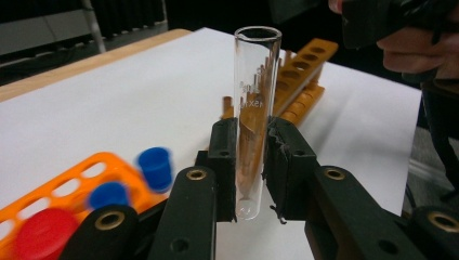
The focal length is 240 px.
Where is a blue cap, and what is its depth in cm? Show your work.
Location: (154, 163)
Endpoints: (151, 149), (158, 191)
Span in pixels = sqrt((158 - 151)^2 + (191 - 149)^2) = 43 px
True span ≈ 2.1 cm
Distance = focal length * true span / span in pixels = 240 * 2.1 / 43 = 11.7 cm
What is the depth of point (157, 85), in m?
0.392
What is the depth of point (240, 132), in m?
0.086
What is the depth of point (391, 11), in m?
0.111
